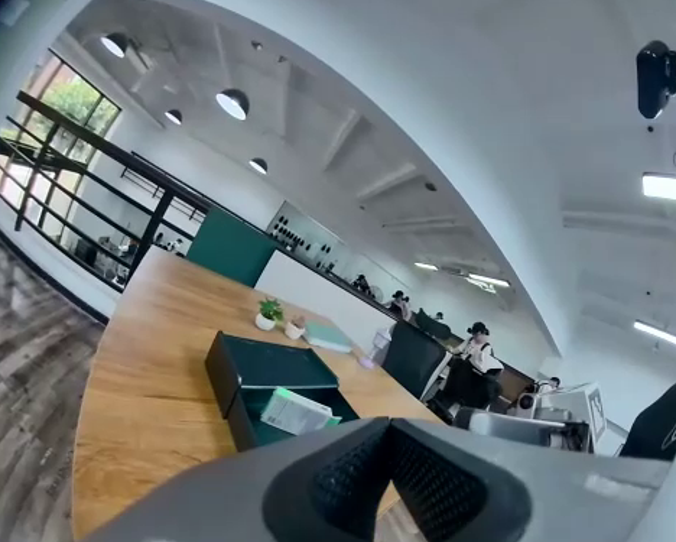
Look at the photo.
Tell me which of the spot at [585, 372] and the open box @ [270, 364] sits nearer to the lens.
The open box @ [270, 364].
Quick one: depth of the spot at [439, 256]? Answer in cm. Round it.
538 centimeters.
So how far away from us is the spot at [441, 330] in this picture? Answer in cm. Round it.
Approximately 148 centimeters.
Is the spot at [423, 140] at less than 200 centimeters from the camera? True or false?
true
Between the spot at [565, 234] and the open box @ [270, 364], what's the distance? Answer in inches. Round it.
It's about 148 inches.
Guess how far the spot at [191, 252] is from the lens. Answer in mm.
It's about 1171 millimeters away.
